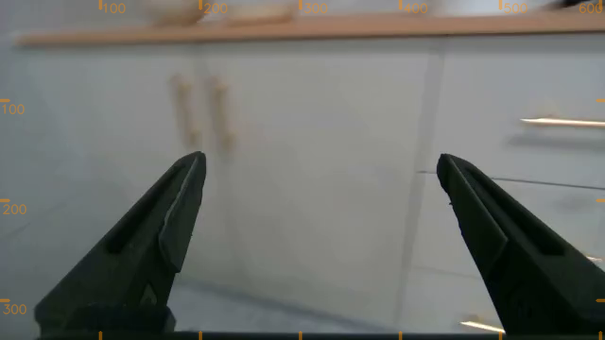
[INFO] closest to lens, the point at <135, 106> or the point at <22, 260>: The point at <135, 106>.
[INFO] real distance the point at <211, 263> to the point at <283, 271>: 8.7 inches.
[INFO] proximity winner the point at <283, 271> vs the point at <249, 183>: The point at <249, 183>.
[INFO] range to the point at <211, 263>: 34.7 inches.
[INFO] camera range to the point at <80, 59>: 23.8 inches.
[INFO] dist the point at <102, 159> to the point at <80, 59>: 9.9 inches.
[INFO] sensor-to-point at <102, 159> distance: 29.7 inches.
